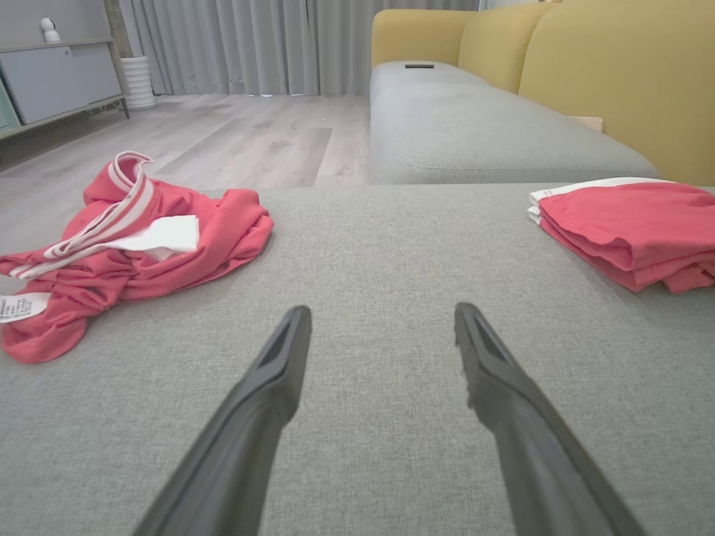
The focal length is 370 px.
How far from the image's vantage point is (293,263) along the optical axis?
1.045ft

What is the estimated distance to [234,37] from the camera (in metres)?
3.460

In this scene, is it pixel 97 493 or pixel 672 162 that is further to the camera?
pixel 672 162

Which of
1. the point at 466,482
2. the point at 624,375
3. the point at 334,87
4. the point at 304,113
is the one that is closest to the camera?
the point at 466,482

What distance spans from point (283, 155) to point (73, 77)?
1.401 m

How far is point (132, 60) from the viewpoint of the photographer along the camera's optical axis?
2829 millimetres

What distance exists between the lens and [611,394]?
0.202 meters

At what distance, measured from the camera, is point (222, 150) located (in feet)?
6.606

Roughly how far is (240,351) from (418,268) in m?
0.152

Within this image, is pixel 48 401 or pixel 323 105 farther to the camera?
pixel 323 105

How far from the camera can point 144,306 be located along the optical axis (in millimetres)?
282

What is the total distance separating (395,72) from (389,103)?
80.7 centimetres

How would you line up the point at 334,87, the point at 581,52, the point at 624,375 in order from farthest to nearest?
the point at 334,87 → the point at 581,52 → the point at 624,375

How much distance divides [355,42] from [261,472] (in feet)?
13.185

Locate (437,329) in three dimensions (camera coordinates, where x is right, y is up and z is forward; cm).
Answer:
(5.5, -4.2, 24.7)

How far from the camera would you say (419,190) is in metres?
0.461

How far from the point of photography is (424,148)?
744 mm

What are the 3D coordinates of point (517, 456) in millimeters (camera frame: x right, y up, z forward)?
(29, -35, 63)

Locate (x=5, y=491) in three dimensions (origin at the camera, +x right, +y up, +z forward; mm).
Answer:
(-178, -113, 178)

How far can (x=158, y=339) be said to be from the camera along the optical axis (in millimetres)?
252

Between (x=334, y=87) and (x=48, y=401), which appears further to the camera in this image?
(x=334, y=87)

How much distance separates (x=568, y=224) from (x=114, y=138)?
8.759 ft

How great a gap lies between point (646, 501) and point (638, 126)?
0.967m
